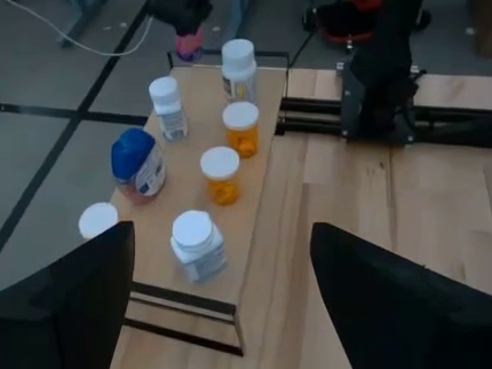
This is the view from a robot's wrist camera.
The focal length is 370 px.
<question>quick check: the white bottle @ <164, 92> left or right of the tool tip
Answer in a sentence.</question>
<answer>Horizontally, the white bottle @ <164, 92> is offset from the gripper to the left.</answer>
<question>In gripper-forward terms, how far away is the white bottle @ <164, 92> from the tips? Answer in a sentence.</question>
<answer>Counting only the direction the gripper points, the white bottle @ <164, 92> is ahead of the jaw tips by 40.0 cm.</answer>
